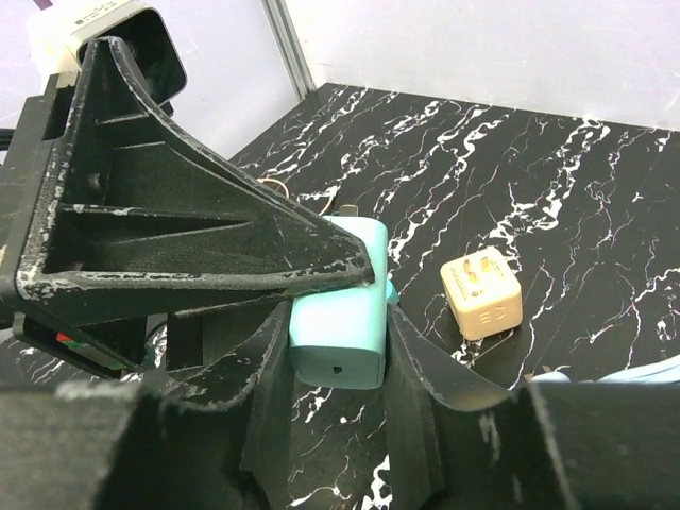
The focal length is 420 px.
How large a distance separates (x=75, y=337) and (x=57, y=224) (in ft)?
0.108

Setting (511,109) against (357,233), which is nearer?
(357,233)

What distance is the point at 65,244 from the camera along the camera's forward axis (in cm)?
10.3

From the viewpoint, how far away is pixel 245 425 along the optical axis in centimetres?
7.4

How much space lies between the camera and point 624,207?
44.7 cm

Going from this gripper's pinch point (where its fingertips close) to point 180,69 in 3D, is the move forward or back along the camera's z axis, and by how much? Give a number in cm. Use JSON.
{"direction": "forward", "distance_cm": 5.4}

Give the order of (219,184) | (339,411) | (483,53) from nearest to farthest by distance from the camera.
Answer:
1. (219,184)
2. (339,411)
3. (483,53)

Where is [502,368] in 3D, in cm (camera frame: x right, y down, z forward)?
(14.0, 9.6, 36.7)

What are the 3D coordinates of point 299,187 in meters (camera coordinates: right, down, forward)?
(-0.068, -0.109, 0.628)

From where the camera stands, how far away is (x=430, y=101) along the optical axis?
27.28 inches

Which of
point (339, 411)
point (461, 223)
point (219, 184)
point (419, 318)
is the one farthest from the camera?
point (461, 223)

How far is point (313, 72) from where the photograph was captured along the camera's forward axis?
2.796ft

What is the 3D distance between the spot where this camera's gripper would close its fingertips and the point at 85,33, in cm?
15.4

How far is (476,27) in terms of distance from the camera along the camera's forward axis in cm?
57.0

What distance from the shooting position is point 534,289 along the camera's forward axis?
40.9 cm

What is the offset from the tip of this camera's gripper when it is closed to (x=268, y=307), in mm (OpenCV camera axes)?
(-27, -1, 7)

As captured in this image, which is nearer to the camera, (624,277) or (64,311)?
(64,311)

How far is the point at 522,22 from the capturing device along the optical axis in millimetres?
528

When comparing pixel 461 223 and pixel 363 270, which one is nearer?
pixel 363 270

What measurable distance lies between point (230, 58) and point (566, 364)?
2.354 feet

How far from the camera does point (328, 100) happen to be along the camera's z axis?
792 mm

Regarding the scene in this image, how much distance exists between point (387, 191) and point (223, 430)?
20.71 inches

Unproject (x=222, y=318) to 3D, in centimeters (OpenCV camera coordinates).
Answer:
(-4.6, 2.2, 15.7)

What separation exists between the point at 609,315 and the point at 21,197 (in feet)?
1.389

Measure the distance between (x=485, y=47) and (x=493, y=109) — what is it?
0.300ft

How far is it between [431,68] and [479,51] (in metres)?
0.090

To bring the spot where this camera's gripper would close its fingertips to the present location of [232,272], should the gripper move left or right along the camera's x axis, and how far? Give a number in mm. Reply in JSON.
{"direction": "left", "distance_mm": 28}
